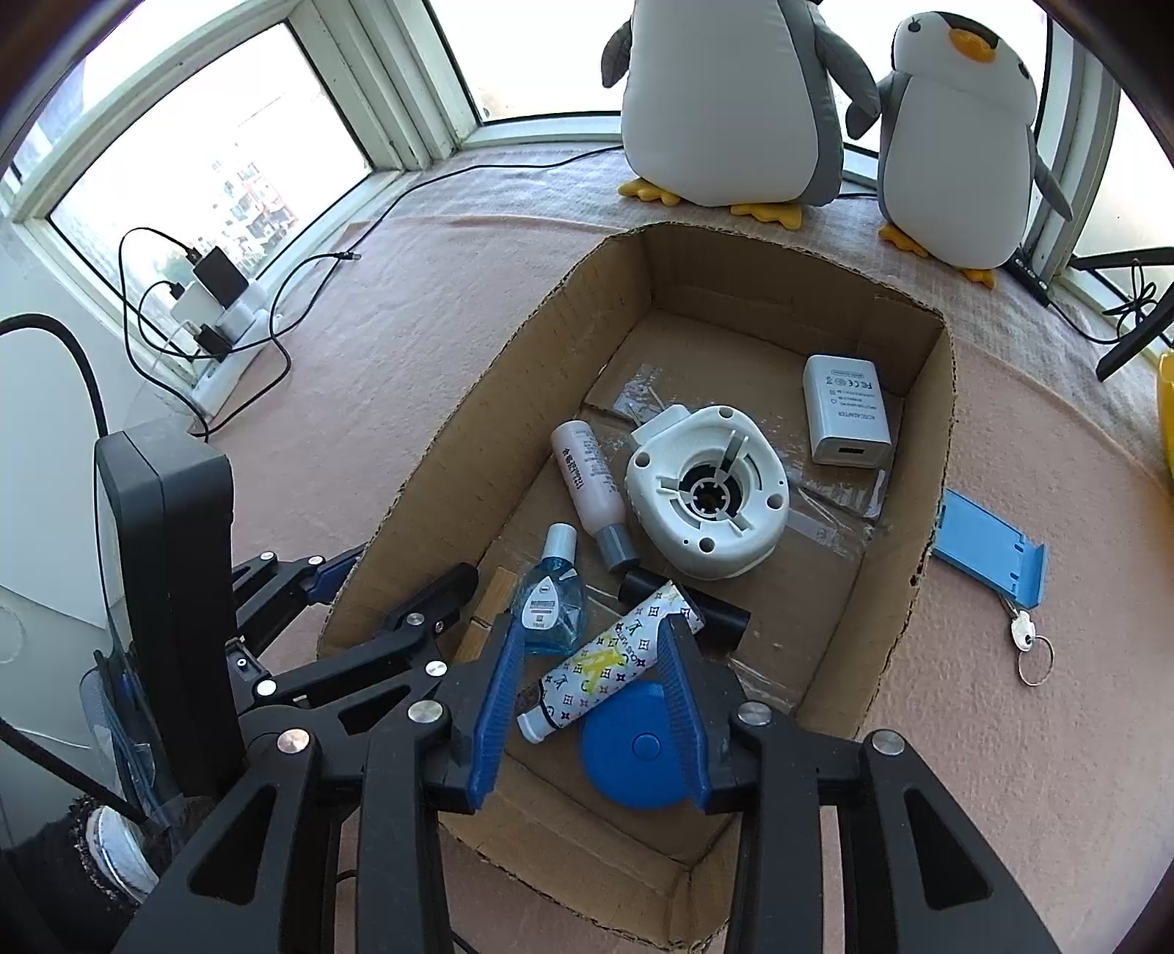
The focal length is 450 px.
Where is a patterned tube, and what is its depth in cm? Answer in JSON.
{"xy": [609, 660], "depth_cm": 15.8}
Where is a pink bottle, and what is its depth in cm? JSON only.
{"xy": [591, 477], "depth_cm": 19.0}
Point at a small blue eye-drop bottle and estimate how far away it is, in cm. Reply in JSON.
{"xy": [550, 610], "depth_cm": 17.0}
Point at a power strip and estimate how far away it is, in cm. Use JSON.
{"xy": [225, 374], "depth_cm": 33.2}
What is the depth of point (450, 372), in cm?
26.8
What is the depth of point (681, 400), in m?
0.213
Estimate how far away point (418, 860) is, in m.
0.044
